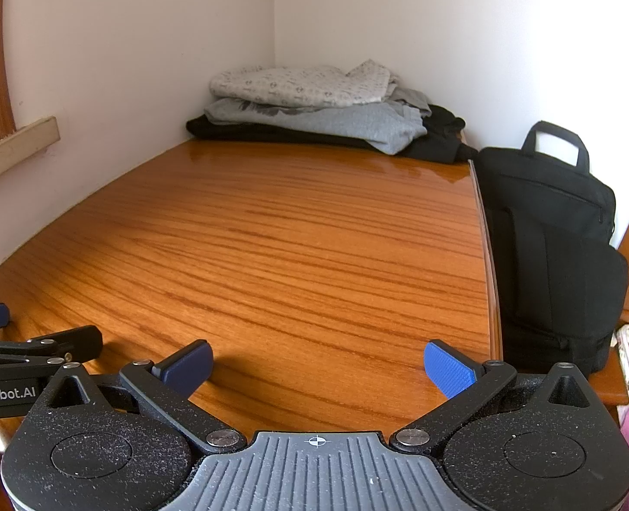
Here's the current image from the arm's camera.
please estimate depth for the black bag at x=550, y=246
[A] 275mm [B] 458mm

B

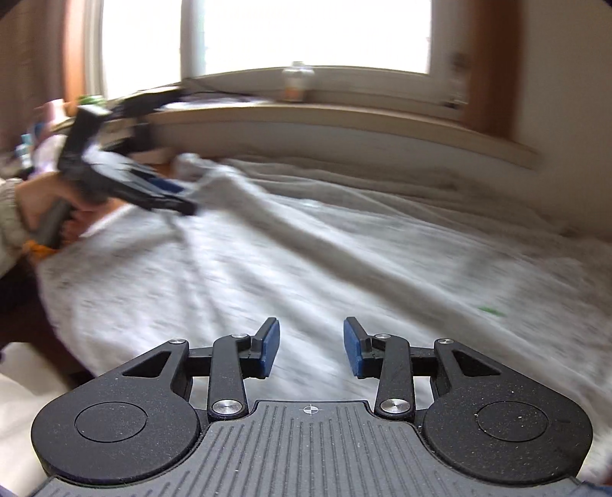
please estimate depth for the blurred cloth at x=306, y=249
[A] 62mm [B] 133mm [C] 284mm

C

